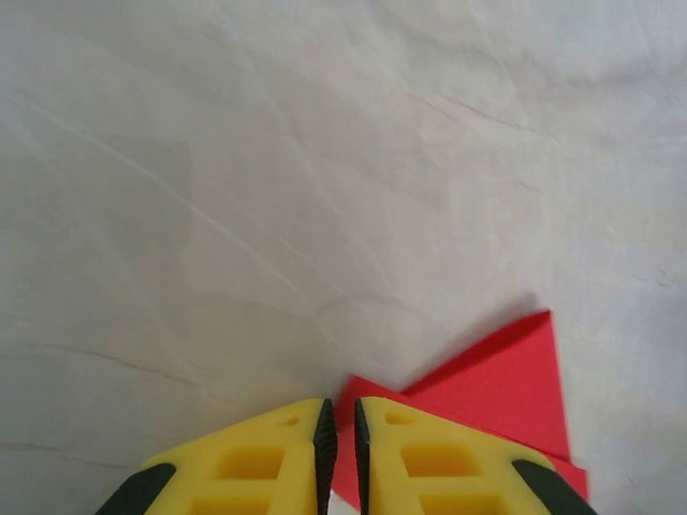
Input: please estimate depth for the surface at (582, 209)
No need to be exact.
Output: 5in
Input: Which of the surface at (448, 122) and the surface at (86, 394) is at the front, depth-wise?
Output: the surface at (86, 394)
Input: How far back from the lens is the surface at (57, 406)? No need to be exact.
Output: 3in
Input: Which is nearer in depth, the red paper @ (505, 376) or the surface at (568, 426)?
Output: the red paper @ (505, 376)
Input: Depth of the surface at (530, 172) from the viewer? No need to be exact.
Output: 5in
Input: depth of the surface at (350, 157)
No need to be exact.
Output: 3in
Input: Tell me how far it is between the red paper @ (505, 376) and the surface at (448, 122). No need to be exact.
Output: 3in
